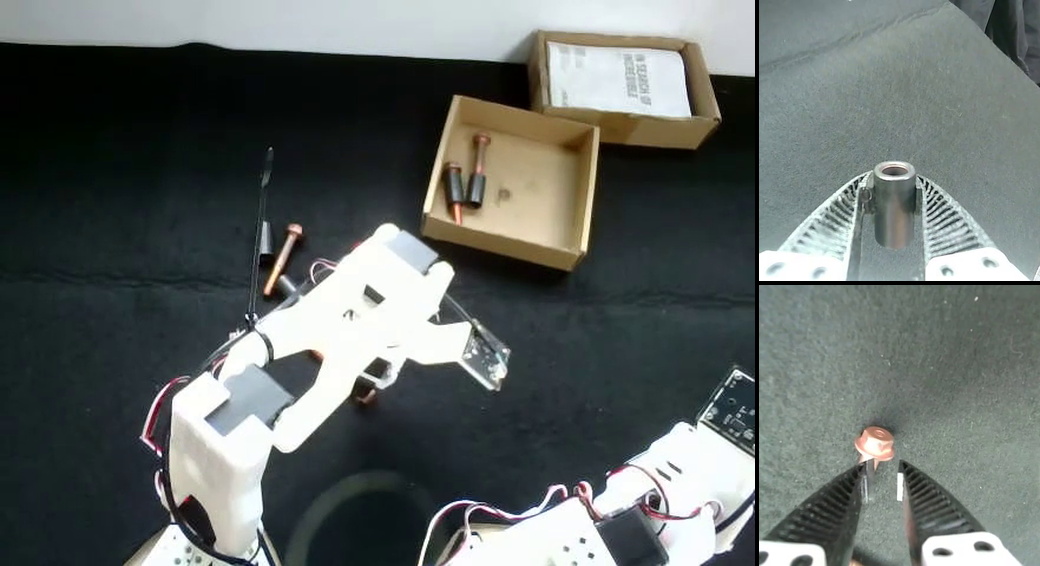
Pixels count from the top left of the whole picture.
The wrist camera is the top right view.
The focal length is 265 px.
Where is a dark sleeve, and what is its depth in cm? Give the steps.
Location: (894, 205)
Endpoints: (887, 247), (890, 161)
Span in pixels = √((890 - 887)² + (247 - 161)²) = 86 px
True span ≈ 4.0 cm
Depth = focal length × true span / span in pixels = 265 × 4.0 / 86 = 12.3 cm
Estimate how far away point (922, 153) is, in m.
0.266
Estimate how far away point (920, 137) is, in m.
0.274
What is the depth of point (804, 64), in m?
0.270
